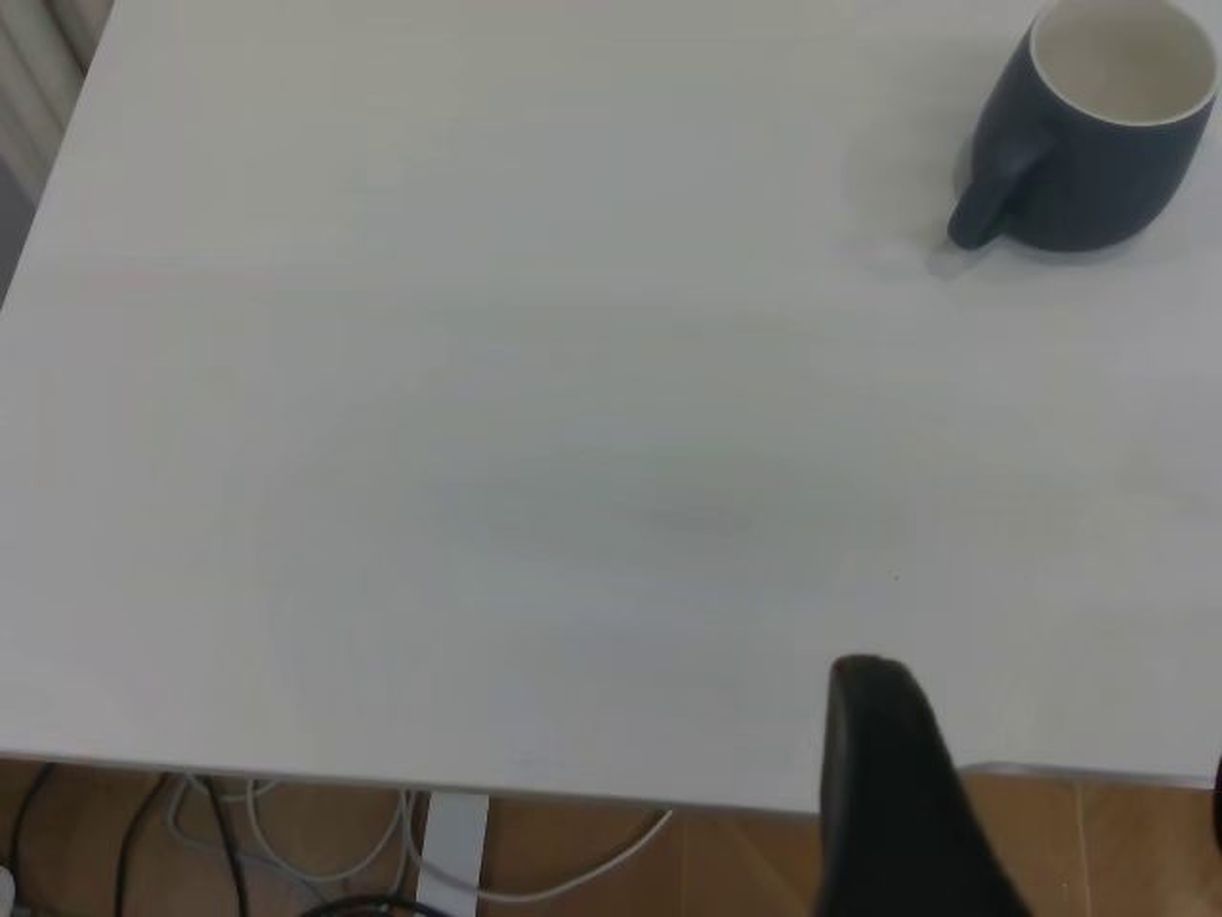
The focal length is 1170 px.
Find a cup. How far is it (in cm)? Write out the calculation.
Pixel: (1054, 172)
Edge pixels: (991, 96), (1184, 173)
Size in pixels = sqrt((1184 - 991)^2 + (173 - 96)^2) = 208 px
True size ≈ 8.6 cm
Distance from the camera = focal length * true size / size in pixels = 1170 * 8.6 / 208 = 48.4 cm
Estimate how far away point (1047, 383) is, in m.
0.507
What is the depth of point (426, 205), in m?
0.559
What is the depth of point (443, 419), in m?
0.508
